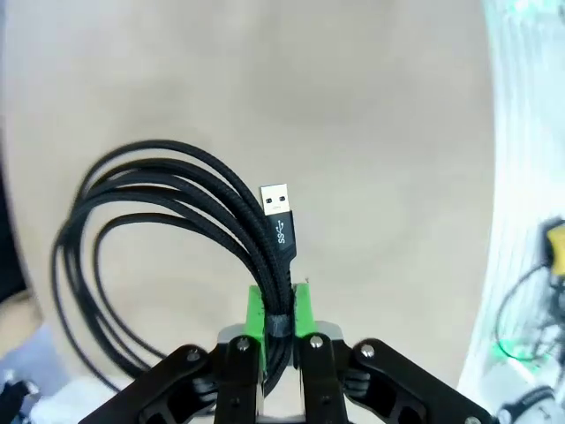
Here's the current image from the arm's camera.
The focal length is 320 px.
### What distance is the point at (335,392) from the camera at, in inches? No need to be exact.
Around 3 inches

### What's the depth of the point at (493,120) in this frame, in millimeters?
Around 273 millimeters

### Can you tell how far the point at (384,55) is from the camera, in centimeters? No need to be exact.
Around 26 centimeters

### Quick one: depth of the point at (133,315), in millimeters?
Around 350 millimeters

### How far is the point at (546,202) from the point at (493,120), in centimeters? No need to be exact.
Around 31 centimeters

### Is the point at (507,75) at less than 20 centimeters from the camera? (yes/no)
No

